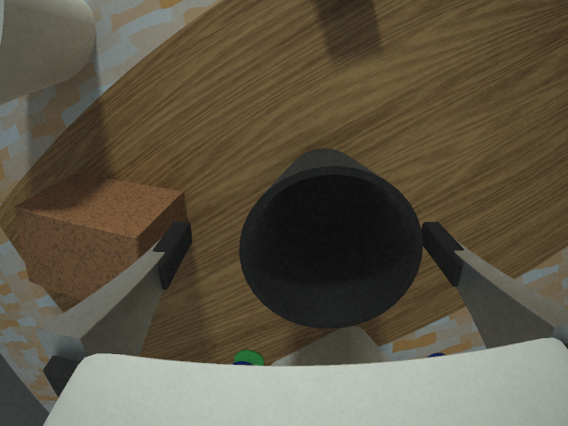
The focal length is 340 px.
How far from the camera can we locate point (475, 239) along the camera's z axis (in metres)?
0.213

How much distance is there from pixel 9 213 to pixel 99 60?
0.539 feet

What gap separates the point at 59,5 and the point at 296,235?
0.187 metres

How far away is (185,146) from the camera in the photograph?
0.670ft

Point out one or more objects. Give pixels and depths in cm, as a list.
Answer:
- box [91, 231]: 15.4 cm
- cup [330, 243]: 19.4 cm
- coin [249, 357]: 26.4 cm

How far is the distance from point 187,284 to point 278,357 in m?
0.095

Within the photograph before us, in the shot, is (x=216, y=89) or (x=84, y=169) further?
(x=84, y=169)

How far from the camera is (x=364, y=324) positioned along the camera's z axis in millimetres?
245

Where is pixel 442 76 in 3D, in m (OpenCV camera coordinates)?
(0.093, -0.080, 0.176)

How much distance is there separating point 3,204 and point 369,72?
0.307m

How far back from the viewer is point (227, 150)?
0.667 ft

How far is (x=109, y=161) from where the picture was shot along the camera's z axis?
8.31 inches

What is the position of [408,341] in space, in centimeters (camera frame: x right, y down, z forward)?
(10.0, 10.3, 25.0)

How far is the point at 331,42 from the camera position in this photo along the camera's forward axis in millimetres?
175

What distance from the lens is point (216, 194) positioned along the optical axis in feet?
0.704

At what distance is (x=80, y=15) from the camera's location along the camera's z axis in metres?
0.157
